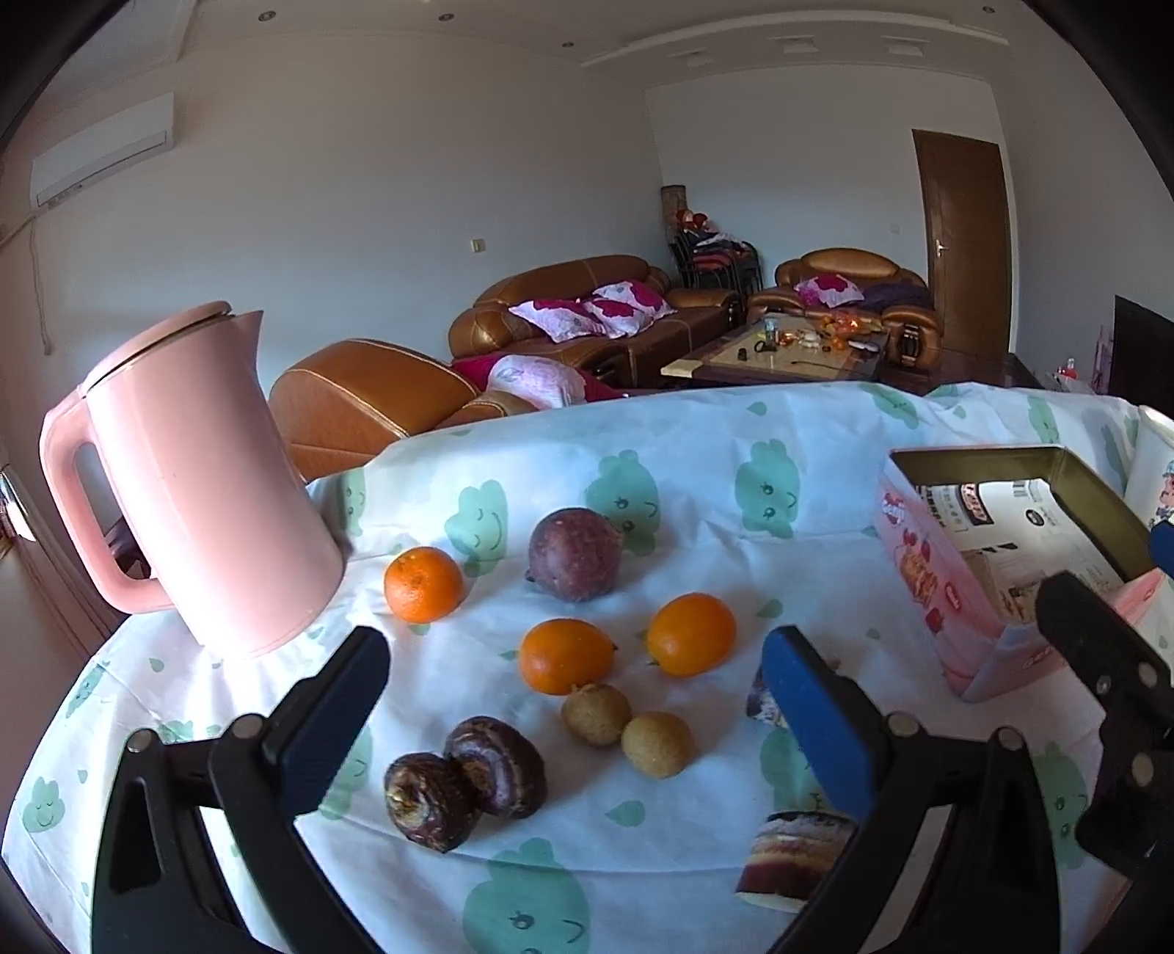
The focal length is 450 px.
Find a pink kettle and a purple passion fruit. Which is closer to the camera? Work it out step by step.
Pink kettle: pixel (191, 485), depth ~ 18.6 cm
Purple passion fruit: pixel (574, 555), depth ~ 21.6 cm
Compare the depths: 18.6 < 21.6
Closer to the camera: pink kettle
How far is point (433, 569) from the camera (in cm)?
23.6
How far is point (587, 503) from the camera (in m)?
0.276
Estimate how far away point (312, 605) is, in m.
0.259
